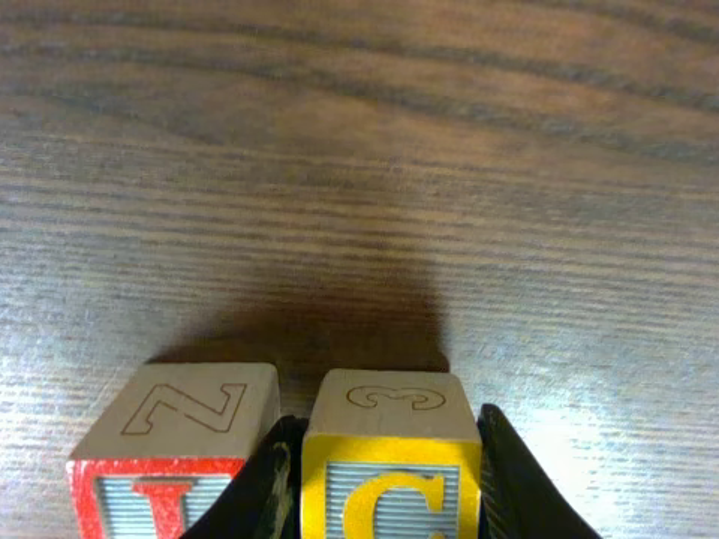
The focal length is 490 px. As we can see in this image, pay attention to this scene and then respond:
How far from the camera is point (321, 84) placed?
90 mm

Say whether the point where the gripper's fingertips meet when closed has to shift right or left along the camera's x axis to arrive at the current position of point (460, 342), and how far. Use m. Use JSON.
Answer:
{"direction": "right", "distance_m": 0.020}

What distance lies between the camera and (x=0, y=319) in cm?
10.4

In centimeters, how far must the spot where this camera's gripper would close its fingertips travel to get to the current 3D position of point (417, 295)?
3.1

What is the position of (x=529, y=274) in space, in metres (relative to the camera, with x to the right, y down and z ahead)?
(0.036, 0.001, 0.102)

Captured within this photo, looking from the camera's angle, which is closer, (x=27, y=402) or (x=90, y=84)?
(x=90, y=84)

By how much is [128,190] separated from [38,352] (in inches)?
1.68

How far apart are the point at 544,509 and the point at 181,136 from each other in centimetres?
8.6

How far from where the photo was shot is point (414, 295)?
0.103 m

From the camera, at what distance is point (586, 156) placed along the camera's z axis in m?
0.094

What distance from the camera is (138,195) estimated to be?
0.315 feet

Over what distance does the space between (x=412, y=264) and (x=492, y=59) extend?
1.65 inches

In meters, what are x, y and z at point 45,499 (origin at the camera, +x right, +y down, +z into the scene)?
(-0.076, 0.056, 0.120)

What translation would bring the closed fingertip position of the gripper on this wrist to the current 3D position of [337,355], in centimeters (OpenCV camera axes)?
(-0.7, -1.5, 1.2)

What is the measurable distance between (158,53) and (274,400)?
0.070 metres

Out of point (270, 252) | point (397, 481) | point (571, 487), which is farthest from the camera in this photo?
point (571, 487)

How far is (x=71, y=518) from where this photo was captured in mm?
122

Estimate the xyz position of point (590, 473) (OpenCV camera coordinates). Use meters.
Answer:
(0.058, 0.051, 0.119)

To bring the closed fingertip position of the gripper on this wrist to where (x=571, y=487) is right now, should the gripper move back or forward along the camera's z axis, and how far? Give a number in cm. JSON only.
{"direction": "forward", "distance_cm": 2.5}

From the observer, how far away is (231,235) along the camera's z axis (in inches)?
3.89

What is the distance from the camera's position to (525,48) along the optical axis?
0.288 ft

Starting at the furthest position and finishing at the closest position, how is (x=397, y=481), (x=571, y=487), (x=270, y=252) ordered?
(x=571, y=487) → (x=270, y=252) → (x=397, y=481)

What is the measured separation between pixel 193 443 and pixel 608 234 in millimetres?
89

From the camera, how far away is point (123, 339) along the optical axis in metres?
0.106

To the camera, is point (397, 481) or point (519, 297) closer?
point (397, 481)
